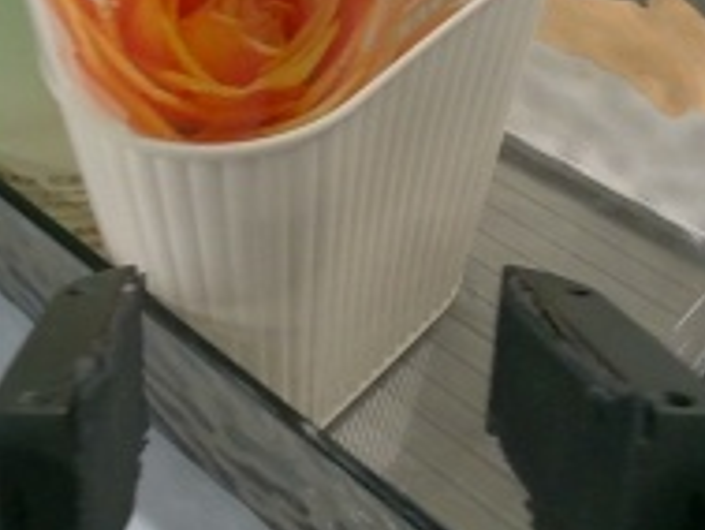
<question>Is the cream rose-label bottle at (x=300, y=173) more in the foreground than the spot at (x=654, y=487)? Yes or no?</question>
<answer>no</answer>
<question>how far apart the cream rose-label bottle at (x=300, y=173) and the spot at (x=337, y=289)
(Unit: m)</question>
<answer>Around 0.041 metres.</answer>
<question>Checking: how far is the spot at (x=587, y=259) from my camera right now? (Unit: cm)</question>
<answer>That's 24.9 centimetres.</answer>
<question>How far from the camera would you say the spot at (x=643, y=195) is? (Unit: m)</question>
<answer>Its depth is about 0.259 metres.</answer>
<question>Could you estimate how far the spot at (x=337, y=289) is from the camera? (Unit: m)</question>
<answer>It's roughly 0.156 metres from the lens.</answer>
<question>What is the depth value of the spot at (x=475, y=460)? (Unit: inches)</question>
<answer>Roughly 8.3 inches.</answer>
